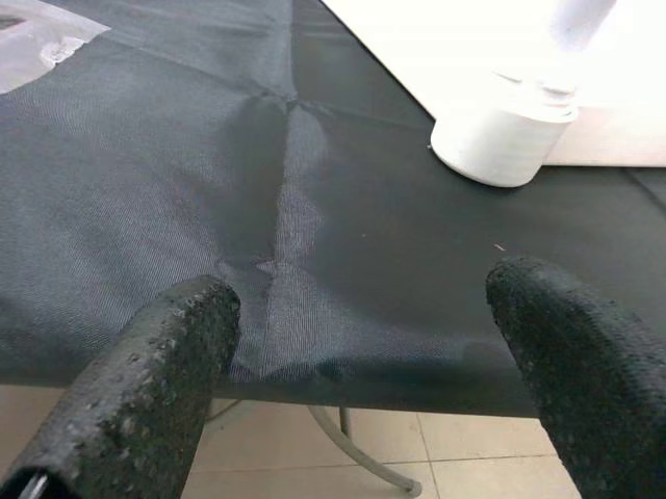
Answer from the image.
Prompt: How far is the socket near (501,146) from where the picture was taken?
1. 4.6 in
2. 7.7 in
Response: 2. 7.7 in

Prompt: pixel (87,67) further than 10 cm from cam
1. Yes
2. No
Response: 1. Yes

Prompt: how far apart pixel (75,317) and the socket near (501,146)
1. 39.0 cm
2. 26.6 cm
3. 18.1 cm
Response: 3. 18.1 cm

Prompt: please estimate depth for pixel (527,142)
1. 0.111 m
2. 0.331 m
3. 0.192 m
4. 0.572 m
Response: 3. 0.192 m

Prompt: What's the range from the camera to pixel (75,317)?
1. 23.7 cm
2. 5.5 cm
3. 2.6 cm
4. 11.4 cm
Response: 4. 11.4 cm

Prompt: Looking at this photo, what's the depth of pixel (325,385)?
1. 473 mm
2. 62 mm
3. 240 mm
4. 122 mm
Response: 4. 122 mm

